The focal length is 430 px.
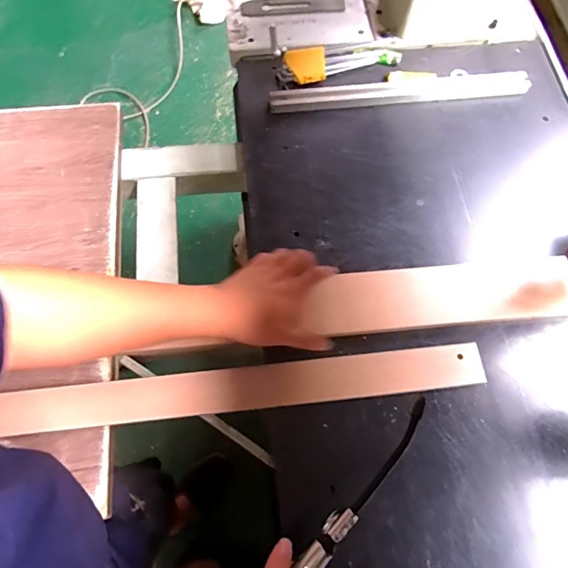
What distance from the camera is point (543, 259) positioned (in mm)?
592

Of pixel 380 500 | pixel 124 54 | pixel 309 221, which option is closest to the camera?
pixel 380 500

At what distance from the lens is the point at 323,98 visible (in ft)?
2.257

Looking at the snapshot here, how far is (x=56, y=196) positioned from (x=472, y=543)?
689mm

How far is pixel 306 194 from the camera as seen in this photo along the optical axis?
632mm

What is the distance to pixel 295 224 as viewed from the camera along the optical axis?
2.017ft

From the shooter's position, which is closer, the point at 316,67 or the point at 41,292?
the point at 41,292

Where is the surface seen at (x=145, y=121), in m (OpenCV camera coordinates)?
(-0.521, -0.613, 1.624)

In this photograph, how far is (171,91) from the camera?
162.5cm

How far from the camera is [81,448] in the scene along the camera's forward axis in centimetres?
49.6

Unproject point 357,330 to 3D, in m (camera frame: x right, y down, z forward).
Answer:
(0.092, 0.059, 0.543)

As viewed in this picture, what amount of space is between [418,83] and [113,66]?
4.707 feet

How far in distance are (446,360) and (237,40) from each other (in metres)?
0.604

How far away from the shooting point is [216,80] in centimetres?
164.5

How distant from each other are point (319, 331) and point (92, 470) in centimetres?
30.7

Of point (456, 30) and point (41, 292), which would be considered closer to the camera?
point (41, 292)

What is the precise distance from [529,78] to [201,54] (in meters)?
1.393

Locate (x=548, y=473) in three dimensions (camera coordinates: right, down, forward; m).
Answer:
(0.311, 0.223, 0.508)

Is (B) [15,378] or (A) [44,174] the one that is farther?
(A) [44,174]

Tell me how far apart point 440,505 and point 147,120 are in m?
1.579

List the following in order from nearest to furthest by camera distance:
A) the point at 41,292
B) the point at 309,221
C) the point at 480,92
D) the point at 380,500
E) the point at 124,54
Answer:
the point at 41,292, the point at 380,500, the point at 309,221, the point at 480,92, the point at 124,54

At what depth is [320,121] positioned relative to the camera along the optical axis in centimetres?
68.0

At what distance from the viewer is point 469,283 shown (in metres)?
0.565
